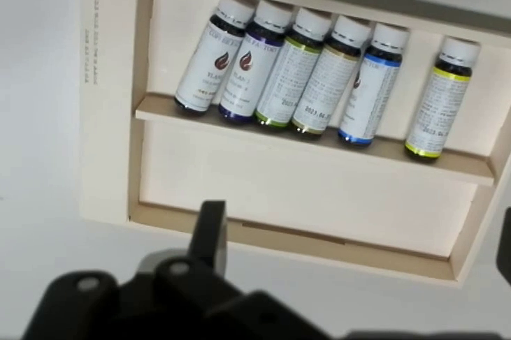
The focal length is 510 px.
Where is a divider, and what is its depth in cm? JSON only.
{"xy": [459, 167], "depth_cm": 34.8}
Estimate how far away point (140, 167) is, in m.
0.373
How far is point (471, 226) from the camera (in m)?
0.366
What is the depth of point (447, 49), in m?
0.311
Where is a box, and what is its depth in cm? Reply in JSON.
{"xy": [296, 183], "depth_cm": 37.5}
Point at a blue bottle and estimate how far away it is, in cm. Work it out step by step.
Location: (374, 85)
Edges: (352, 145), (395, 27)
Size in the image = sqrt((395 - 352)^2 + (145 - 27)^2) = 126 px
Real size: about 7.9 cm
Distance = focal length * real size / size in the image = 510 * 7.9 / 126 = 32.0 cm
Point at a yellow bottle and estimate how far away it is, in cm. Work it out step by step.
Location: (440, 109)
Edges: (419, 156), (464, 40)
Size in the image = sqrt((464 - 419)^2 + (156 - 40)^2) = 124 px
Real size: about 7.9 cm
Distance = focal length * real size / size in the image = 510 * 7.9 / 124 = 32.5 cm
